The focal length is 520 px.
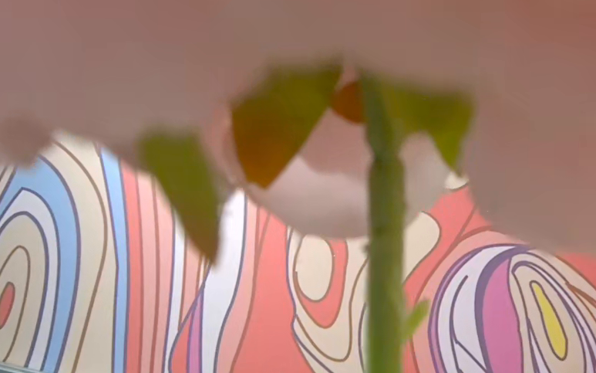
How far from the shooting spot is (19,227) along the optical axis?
0.704 metres

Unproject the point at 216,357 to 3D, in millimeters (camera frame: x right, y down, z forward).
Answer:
(-96, 199, 656)

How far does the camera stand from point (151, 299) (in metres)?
0.676

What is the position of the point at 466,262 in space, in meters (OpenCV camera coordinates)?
(0.230, 0.098, 0.672)

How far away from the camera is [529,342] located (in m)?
0.644

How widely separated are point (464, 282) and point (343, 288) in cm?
16.3

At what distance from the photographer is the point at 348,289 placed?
669mm

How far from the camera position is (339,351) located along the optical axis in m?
0.650

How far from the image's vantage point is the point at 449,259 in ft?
2.210

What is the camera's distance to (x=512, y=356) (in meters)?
0.640

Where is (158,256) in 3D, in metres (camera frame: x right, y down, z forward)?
(-0.170, 0.086, 0.688)

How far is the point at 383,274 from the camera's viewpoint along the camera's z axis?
0.061 metres

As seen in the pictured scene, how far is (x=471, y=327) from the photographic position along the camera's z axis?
2.139 ft
